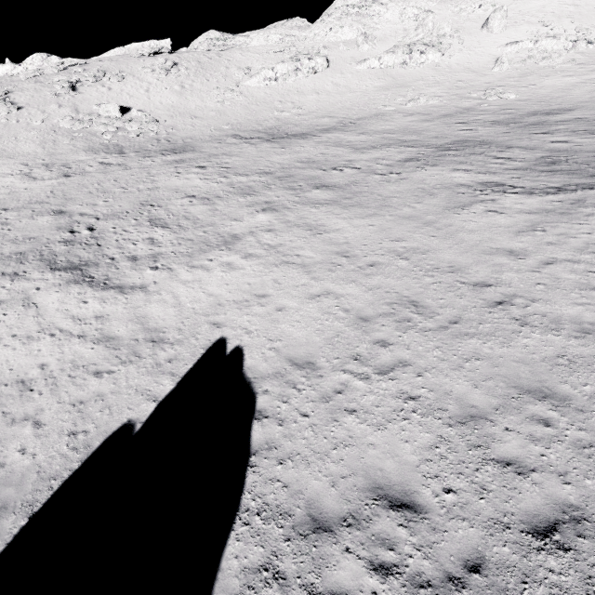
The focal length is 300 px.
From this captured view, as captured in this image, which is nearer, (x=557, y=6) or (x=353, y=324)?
(x=353, y=324)

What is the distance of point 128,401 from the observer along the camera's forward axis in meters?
9.11

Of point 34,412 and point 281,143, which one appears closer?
point 34,412

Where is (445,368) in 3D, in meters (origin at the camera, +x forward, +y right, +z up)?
(7.97, 3.97, -1.91)

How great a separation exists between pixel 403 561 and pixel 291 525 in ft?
7.01

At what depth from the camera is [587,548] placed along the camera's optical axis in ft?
15.9

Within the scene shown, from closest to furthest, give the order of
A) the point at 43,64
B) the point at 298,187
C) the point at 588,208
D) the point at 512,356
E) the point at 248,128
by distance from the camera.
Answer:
the point at 512,356 < the point at 588,208 < the point at 298,187 < the point at 248,128 < the point at 43,64

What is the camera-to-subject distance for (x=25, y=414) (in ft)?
29.5

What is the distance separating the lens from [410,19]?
47.6m

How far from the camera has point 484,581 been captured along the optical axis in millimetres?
4844

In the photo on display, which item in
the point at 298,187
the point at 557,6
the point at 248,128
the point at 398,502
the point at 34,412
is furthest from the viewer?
the point at 557,6

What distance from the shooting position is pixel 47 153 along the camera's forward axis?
1145 inches

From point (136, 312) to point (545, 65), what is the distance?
51145 millimetres

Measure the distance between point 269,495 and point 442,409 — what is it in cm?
448

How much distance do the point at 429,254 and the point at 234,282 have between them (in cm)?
817

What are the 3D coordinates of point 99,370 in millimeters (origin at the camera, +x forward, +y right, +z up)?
(10086, -6729, -2474)

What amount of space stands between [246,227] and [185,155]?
1614 cm

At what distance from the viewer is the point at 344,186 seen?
18.2 meters

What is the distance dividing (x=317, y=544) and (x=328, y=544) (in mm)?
214

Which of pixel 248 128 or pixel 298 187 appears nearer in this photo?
pixel 298 187

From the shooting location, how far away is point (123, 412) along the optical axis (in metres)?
8.83

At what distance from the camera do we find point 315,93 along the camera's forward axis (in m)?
39.5

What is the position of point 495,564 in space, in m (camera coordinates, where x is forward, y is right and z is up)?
(4.96, 3.30, -4.46)
